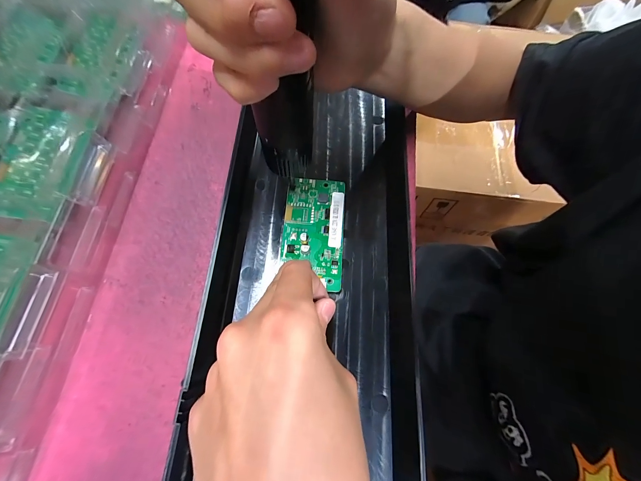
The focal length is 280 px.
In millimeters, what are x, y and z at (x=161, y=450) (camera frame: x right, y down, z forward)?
(-99, 131, 172)

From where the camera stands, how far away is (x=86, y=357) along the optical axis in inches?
7.51

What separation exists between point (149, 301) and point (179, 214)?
0.07 m

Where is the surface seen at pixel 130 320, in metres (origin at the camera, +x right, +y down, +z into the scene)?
(-0.137, 0.058, 0.199)

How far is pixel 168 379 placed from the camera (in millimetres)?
187

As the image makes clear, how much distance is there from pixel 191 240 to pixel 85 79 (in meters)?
0.18

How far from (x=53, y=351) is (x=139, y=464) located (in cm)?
9.8

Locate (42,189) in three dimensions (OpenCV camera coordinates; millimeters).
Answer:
(-207, -38, 206)

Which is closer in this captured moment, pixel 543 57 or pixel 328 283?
pixel 328 283

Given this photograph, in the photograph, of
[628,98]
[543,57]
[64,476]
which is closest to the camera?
[64,476]

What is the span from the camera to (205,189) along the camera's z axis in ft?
0.79

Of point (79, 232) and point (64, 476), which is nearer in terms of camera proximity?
point (64, 476)

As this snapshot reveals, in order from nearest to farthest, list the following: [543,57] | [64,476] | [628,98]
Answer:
1. [64,476]
2. [628,98]
3. [543,57]

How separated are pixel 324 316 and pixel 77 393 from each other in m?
0.17

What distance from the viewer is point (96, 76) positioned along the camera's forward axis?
0.25 m

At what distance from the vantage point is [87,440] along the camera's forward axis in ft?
0.57

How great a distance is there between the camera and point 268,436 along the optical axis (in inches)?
3.57

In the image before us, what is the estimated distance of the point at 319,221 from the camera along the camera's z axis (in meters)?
0.22

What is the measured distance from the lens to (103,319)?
0.20 m

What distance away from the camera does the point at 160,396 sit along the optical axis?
183mm

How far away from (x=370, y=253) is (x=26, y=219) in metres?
0.25

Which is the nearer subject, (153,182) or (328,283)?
(328,283)

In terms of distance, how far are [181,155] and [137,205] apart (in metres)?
0.06
